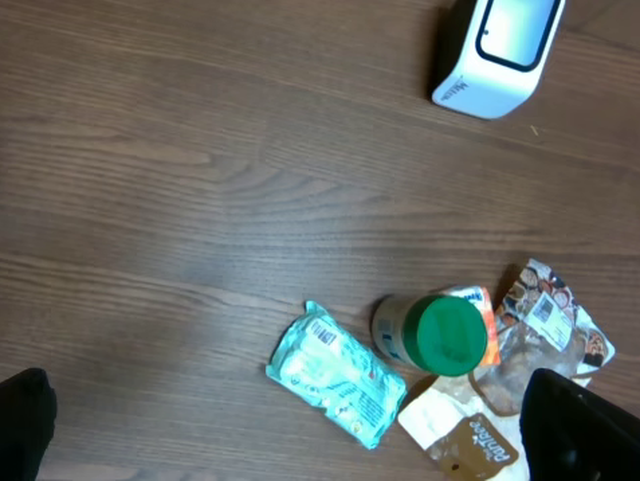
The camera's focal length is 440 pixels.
Operator: How wide should I open the fingers to get around the blue-green packet in centimetres? Just the number.
Robot: 6.8
Operator: Longest visible extent of the blue-green packet in centimetres? Just the number.
Robot: 12.1
Operator: What's the camera depth reading for the blue-green packet in centimetres? Just the number.
Robot: 39.0
